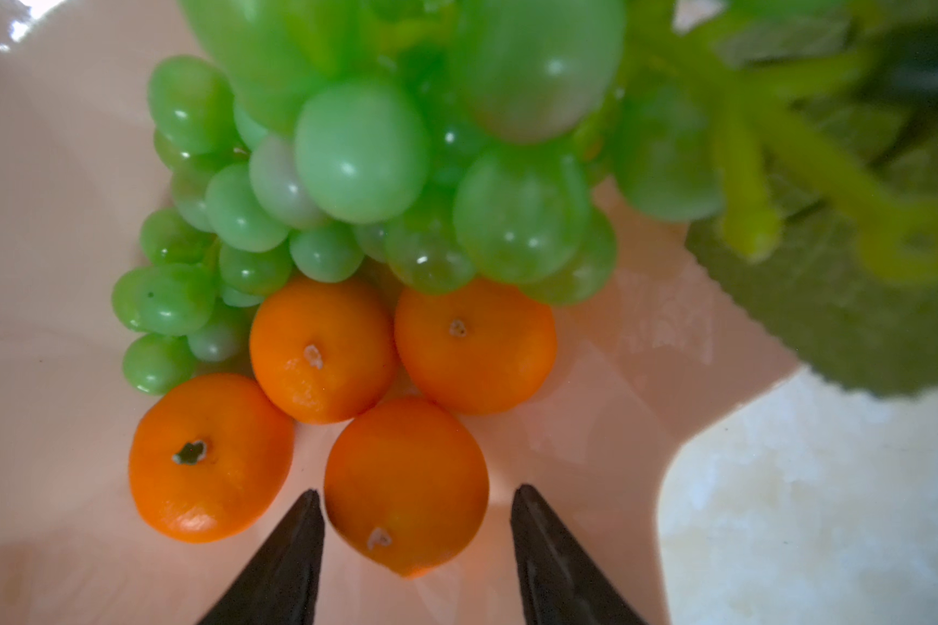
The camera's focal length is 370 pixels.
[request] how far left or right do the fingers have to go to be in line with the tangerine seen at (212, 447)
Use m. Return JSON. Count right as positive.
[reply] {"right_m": -0.057}
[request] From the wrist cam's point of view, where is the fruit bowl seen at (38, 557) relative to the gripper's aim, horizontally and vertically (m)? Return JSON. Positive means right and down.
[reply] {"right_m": -0.105, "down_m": 0.015}
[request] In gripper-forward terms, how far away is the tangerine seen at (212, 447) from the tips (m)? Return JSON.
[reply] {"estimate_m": 0.009}
